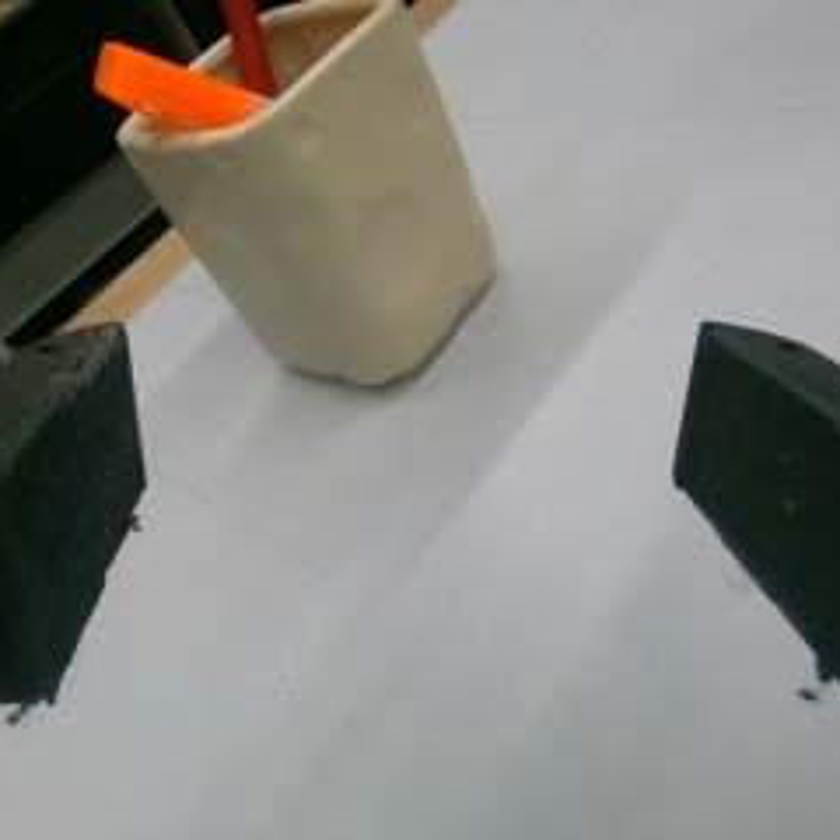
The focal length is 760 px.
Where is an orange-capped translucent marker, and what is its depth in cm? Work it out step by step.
Position in the image: (187, 99)
Edges: (167, 123), (188, 67)
Apparent span = sqrt((188 - 167)**2 + (123 - 67)**2) = 60 px
Real span ~ 1.7 cm
Distance = focal length * real span / apparent span = 760 * 1.7 / 60 = 21.5 cm
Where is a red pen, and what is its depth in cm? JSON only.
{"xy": [250, 47], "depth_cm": 26.1}
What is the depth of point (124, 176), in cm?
168.7
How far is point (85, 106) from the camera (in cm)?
162.1
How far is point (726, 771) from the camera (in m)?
0.15
